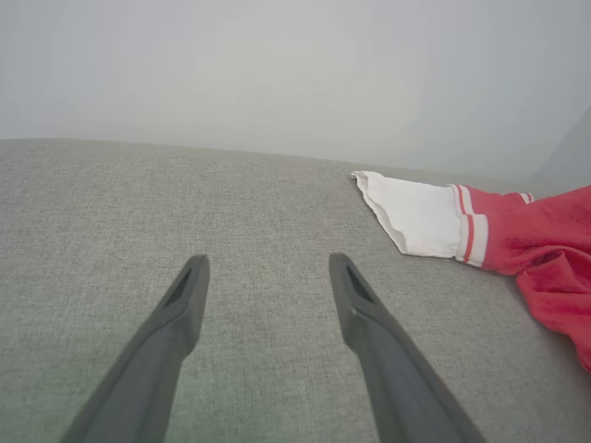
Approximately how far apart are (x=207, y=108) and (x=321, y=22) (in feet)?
0.665

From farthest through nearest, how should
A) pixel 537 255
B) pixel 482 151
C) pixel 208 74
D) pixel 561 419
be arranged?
pixel 482 151, pixel 208 74, pixel 537 255, pixel 561 419

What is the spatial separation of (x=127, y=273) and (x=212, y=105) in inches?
13.42

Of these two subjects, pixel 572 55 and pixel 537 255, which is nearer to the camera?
pixel 537 255

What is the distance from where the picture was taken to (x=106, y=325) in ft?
0.505

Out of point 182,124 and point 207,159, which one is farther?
point 182,124

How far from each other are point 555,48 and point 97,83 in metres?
0.749

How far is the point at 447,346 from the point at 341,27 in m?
0.419

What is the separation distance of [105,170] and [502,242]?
1.102 ft

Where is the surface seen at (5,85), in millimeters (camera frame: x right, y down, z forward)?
(-391, -185, 360)

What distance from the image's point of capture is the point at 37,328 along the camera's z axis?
14.5cm

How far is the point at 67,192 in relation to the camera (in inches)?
8.90

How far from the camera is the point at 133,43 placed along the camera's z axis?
14.48 inches

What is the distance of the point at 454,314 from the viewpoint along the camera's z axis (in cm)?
21.0

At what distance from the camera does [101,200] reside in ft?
0.739

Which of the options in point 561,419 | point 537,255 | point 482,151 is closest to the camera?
point 561,419

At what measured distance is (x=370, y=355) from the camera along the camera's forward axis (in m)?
0.077

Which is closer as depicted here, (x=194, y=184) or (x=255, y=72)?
(x=194, y=184)

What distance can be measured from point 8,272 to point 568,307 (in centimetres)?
36.7

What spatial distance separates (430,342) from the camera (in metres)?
0.190

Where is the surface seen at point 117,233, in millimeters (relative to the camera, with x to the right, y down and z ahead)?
(-124, 9, 202)

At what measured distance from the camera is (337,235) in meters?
0.245

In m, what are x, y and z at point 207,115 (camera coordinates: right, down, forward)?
(-0.137, -0.165, 0.456)
